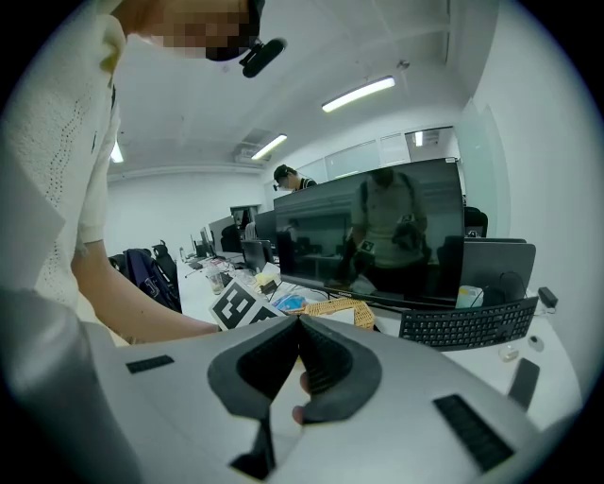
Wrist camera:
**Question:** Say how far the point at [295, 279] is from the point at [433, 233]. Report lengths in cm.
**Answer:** The distance is about 47.8 centimetres.

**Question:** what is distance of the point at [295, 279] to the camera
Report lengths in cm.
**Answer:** It's about 56.6 centimetres away.

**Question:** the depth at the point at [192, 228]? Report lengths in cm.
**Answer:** About 296.2 centimetres.

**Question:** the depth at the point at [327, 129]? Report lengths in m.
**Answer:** Estimated at 2.524 metres.

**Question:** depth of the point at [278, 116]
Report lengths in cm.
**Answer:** I'd say 257.1 centimetres.

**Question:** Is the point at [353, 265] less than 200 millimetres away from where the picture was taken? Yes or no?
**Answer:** No.

